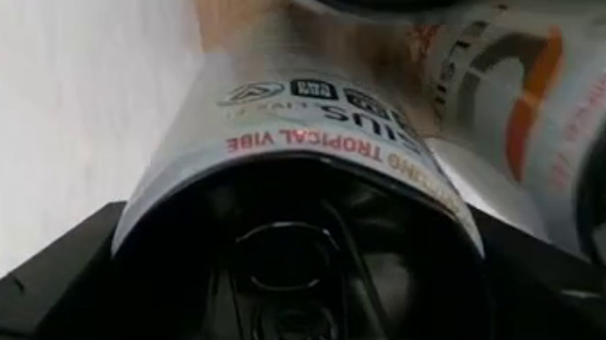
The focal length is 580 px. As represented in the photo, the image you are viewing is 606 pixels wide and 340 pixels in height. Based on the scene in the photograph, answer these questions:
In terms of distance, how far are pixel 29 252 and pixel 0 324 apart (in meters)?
0.259

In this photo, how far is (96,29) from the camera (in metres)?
0.260

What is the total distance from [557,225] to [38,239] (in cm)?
25.9

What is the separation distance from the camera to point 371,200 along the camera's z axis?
84 mm

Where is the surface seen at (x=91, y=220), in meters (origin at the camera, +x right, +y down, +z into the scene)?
(-0.037, 0.009, 0.097)

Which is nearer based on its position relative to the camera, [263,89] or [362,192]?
[362,192]

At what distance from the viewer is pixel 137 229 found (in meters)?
0.079

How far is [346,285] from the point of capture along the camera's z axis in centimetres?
8.8

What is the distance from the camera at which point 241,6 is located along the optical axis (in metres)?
0.217

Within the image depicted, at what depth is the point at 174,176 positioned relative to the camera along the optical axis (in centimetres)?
8.1

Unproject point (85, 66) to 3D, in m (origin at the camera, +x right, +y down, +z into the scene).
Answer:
(-0.105, -0.050, 0.265)

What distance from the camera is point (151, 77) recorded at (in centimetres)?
27.1

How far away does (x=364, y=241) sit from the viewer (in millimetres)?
87

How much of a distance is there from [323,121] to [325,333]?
1.27 inches

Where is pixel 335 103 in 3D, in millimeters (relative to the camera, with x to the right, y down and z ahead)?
(5, -11, 97)

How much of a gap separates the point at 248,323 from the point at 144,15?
8.23 inches

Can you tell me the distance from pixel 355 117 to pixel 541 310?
0.039 meters

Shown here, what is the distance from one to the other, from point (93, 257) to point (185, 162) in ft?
0.063

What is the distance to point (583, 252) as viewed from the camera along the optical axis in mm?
105
